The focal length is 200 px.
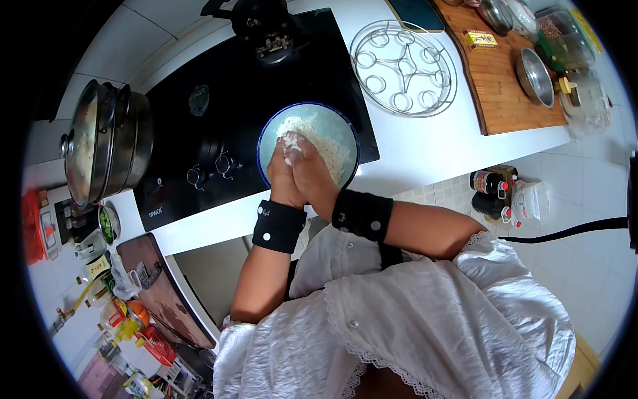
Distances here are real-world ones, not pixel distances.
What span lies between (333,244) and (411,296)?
0.161 m

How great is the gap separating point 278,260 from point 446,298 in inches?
7.95

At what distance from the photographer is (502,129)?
39.1 centimetres

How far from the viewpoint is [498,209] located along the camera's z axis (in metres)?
1.014

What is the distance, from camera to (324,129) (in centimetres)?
38.5

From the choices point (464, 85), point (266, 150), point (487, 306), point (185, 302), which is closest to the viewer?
point (487, 306)

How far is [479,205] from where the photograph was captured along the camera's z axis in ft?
4.060

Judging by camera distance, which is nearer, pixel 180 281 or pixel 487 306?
pixel 487 306

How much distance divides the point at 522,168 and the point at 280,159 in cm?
157.3

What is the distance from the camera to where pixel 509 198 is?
1028mm

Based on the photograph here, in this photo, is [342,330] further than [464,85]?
No

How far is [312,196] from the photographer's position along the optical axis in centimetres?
24.4

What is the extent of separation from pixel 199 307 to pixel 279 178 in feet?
2.136

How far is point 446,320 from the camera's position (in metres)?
0.128

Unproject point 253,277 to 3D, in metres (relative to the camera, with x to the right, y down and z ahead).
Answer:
(-0.106, 0.098, 0.243)

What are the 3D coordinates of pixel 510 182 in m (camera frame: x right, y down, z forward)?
(1.164, -0.140, 0.968)

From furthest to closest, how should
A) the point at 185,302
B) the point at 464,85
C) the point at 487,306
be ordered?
the point at 185,302, the point at 464,85, the point at 487,306

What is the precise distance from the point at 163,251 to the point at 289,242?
0.540 meters

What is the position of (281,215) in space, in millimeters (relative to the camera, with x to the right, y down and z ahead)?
(-68, 15, 257)

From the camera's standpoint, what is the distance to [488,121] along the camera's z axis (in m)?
0.386

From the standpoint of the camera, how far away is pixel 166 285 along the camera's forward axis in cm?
47.1

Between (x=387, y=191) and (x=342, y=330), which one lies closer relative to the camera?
(x=342, y=330)

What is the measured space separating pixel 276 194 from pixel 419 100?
0.382 m
